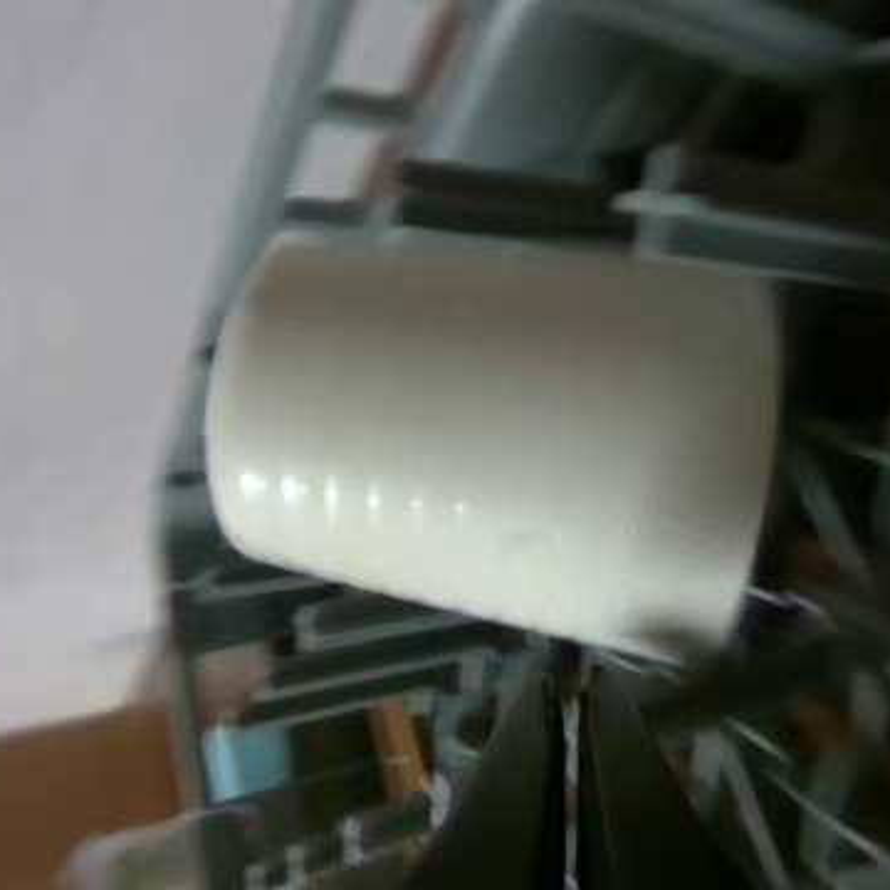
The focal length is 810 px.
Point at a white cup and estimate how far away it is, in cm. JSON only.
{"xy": [493, 411], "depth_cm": 11.0}
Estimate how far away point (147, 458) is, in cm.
58.5
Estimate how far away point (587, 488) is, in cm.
11.0
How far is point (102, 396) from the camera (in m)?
0.501
